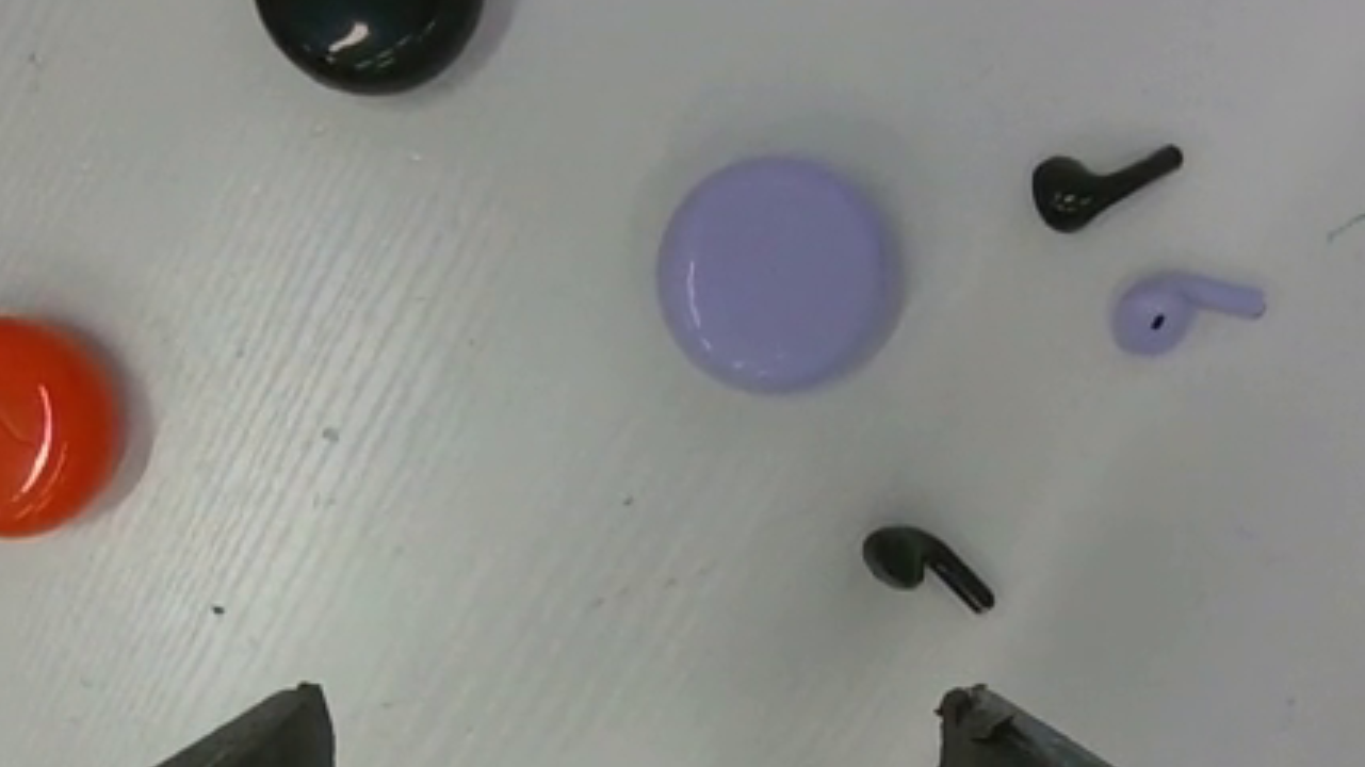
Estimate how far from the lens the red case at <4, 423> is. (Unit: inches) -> 10.6 inches
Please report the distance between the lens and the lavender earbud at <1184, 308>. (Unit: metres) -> 0.266 metres
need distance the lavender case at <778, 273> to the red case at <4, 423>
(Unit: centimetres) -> 16.9 centimetres
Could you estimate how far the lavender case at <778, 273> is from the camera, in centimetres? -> 25.8 centimetres
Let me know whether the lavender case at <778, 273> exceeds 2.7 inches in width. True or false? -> false
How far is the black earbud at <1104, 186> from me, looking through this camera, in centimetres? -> 26.1 centimetres
